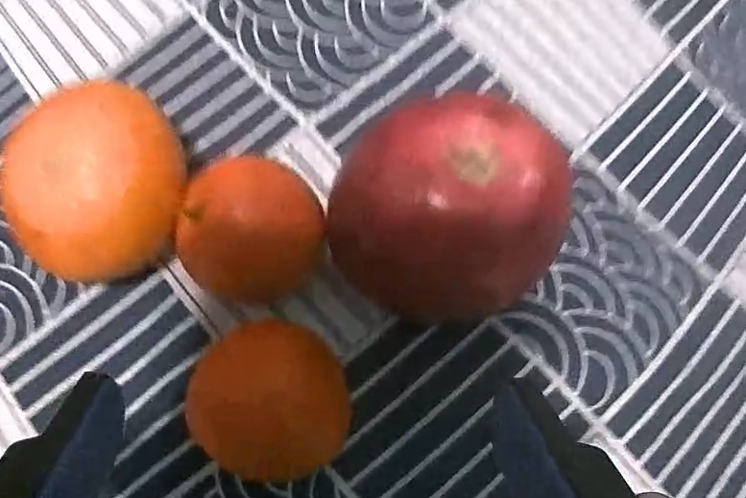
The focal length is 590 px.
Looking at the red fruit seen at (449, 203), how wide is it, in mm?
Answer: Looks like 64 millimeters.
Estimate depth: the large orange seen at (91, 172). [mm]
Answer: Close to 160 millimeters.
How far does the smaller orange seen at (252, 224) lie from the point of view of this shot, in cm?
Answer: I'd estimate 16.4 centimeters.
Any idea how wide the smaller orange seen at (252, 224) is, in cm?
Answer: Something like 4.2 centimeters.
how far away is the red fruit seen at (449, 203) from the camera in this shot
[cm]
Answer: The camera is 14.8 centimeters from the red fruit seen at (449, 203).
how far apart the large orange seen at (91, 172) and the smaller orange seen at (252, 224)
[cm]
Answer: My estimate is 4.8 centimeters.
